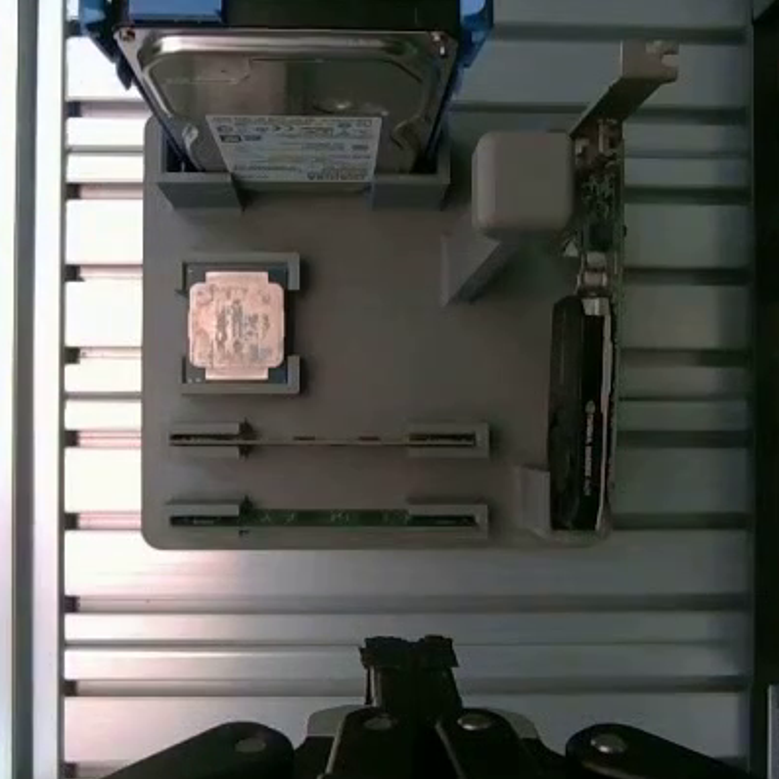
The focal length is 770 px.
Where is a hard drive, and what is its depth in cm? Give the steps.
Location: (280, 75)
Edge pixels: (117, 61), (459, 72)
Size in pixels = sqrt((459 - 117)**2 + (72 - 61)**2) = 342 px
Real size ~ 10.6 cm
Distance from the camera = focal length * real size / size in pixels = 770 * 10.6 / 342 = 23.9 cm
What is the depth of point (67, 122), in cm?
37.1
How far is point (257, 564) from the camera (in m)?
0.366
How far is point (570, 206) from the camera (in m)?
0.230
